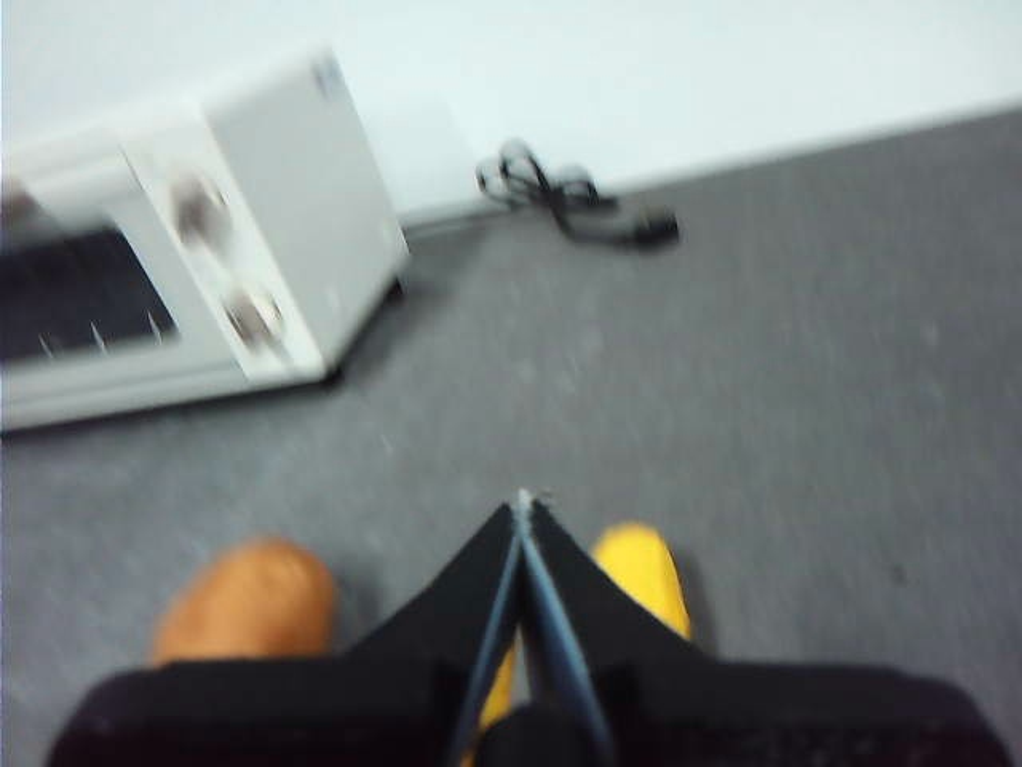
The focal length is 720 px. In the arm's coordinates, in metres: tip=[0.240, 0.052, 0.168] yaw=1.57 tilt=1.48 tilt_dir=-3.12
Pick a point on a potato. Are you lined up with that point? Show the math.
Potato: at (249, 601)
Spot straight below the gripper: below the picture
Gap right in the picture ~ -0.134 m
Gap up in the picture ~ 0.112 m
Picture right, in the arm's axes = (cos(yaw), sin(yaw)) = (cos(1.57), sin(1.57)) = (0.001, 1.000)
Picture up, in the arm's axes = (-sin(yaw), cos(yaw)) = (-1.000, 0.001)
Move = gap right * picture right + gap up * picture up = -0.134 * (0.001, 1.000) + 0.112 * (-1.000, 0.001) = (-0.112, -0.134) m
New position = tip + move = (0.240, 0.052) + (-0.112, -0.134) = (0.128, -0.082) m
Length of the move = sqrt((-0.112)**2 + (-0.134)**2) = 0.175 m
Lined up (within 0.02 m)? 0.175 >= 0.02, so no
